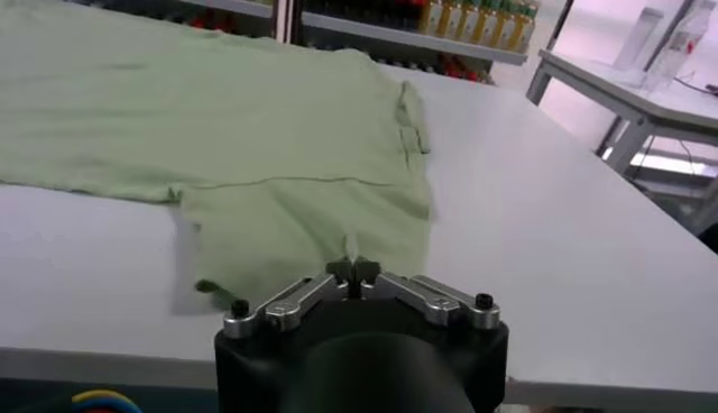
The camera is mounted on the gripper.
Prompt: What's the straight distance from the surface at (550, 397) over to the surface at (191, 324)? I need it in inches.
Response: 7.8 inches

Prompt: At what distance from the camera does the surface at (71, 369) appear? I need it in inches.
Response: 6.7 inches

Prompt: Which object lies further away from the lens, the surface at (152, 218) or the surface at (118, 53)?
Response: the surface at (118, 53)

